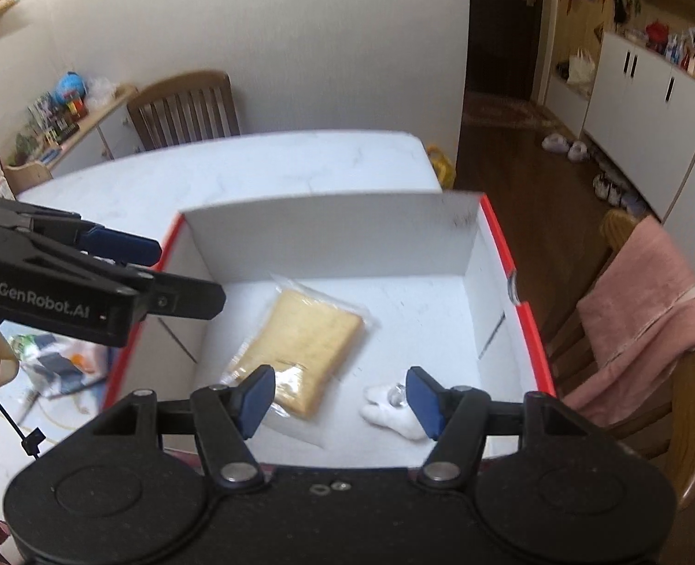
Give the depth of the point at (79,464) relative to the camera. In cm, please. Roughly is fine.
4cm.

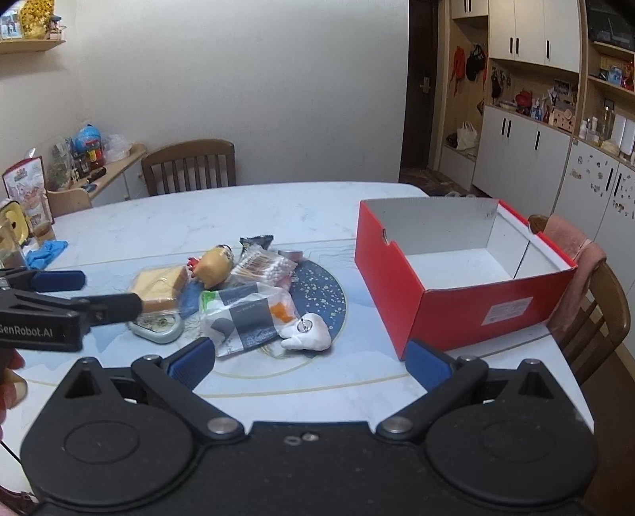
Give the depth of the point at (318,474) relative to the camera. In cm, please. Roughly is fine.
4cm.

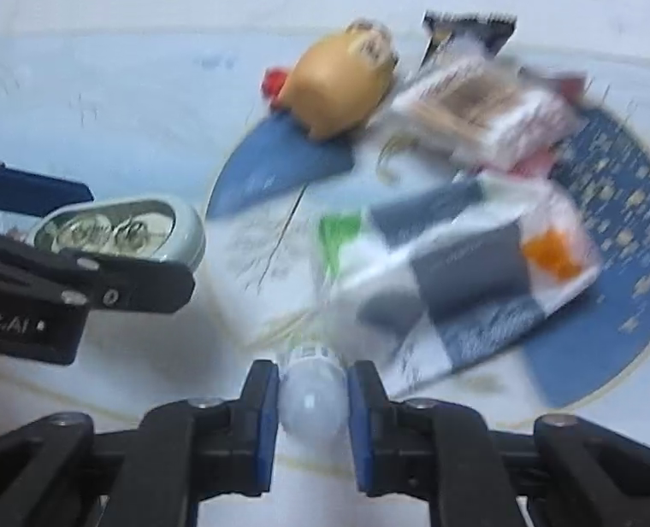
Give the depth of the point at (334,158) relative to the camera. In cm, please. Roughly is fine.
35cm.

